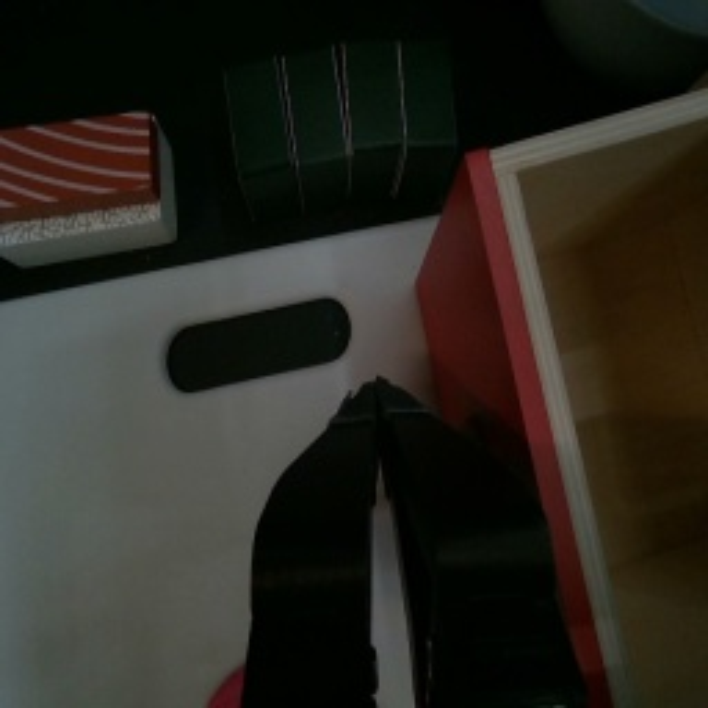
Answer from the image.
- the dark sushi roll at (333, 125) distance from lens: 165 mm
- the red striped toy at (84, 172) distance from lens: 162 mm
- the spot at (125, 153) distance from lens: 164 mm
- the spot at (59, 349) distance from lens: 179 mm
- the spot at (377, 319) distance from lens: 190 mm
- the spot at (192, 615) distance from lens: 172 mm
